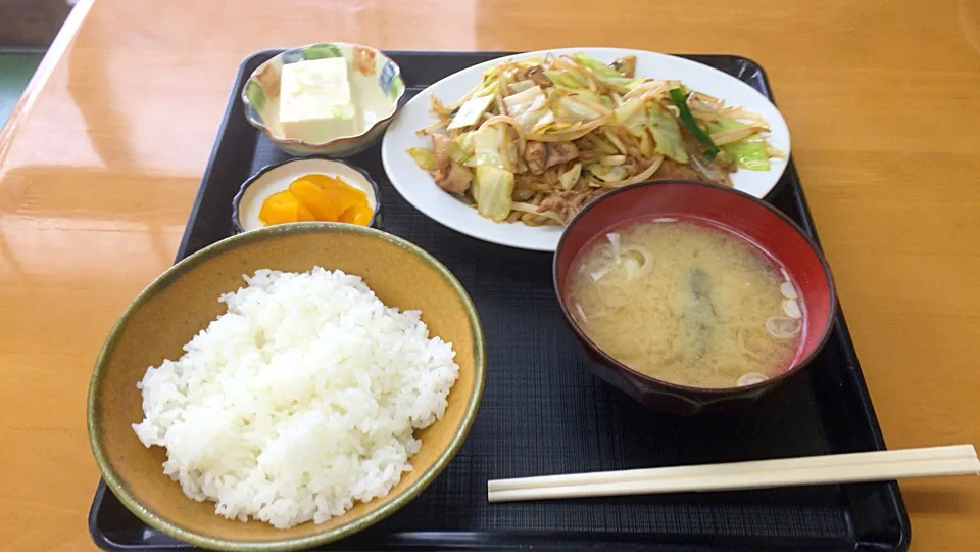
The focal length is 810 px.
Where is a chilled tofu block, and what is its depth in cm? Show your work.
Location: (317, 101)
Endpoints: (305, 61), (329, 139)
Span in the image = √((329 - 305)² + (139 - 61)²) = 82 px
Physical span ≈ 5.0 cm
Depth = focal length · physical span / span in the image = 810 · 5.0 / 82 = 49.4 cm
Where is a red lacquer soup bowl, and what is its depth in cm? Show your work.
Location: (721, 218)
Endpoints: (557, 248), (835, 308)
Span in the image = √((835 - 557)² + (308 - 248)²) = 284 px
Physical span ≈ 13.7 cm
Depth = focal length · physical span / span in the image = 810 · 13.7 / 284 = 39.1 cm
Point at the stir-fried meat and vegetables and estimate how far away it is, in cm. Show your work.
Location: (580, 136)
Endpoints: (408, 151), (767, 127)
Span in the image = √((767 - 408)² + (151 - 127)²) = 360 px
Physical span ≈ 21.3 cm
Depth = focal length · physical span / span in the image = 810 · 21.3 / 360 = 47.9 cm
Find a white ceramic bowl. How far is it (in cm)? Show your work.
Location: (364, 93)
Endpoints: (244, 103), (403, 89)
Span in the image = √((403 - 244)² + (103 - 89)²) = 160 px
Physical span ≈ 10.3 cm
Depth = focal length · physical span / span in the image = 810 · 10.3 / 160 = 52.1 cm
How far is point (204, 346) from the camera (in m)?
0.376
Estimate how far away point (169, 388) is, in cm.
35.8
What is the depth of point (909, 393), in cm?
40.0
